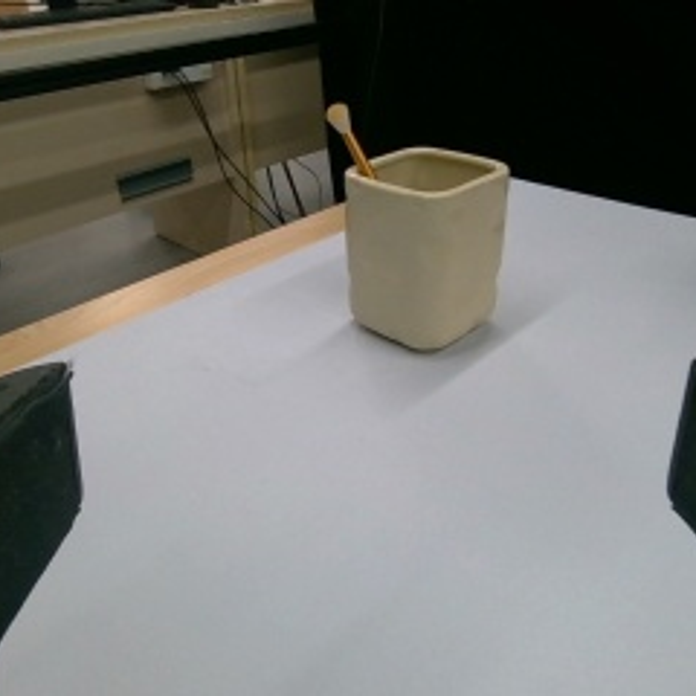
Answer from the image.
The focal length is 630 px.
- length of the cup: 14 centimeters
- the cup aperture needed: 10 centimeters
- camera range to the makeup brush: 38 centimeters
